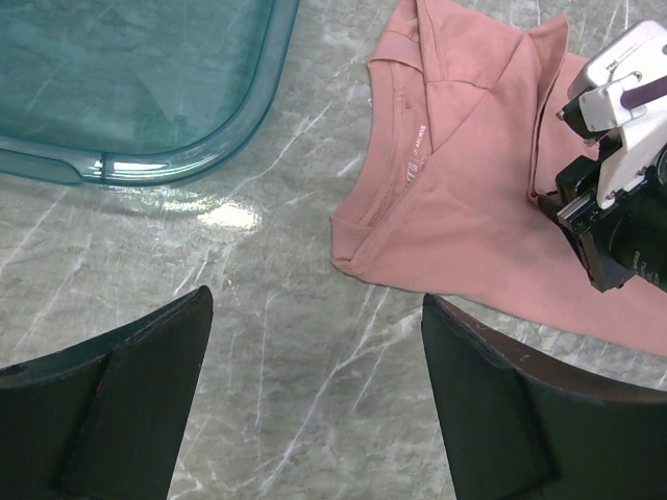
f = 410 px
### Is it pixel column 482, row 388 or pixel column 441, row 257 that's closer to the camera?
Pixel column 482, row 388.

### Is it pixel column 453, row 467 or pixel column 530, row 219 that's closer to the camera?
Pixel column 453, row 467.

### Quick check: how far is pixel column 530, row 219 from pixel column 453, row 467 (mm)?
293 mm.

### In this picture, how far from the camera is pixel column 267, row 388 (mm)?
304 mm.

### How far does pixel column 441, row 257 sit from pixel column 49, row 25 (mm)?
328 mm.

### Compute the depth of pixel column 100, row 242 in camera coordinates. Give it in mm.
279 mm.

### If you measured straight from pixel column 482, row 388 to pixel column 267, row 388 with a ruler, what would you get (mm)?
239 mm.

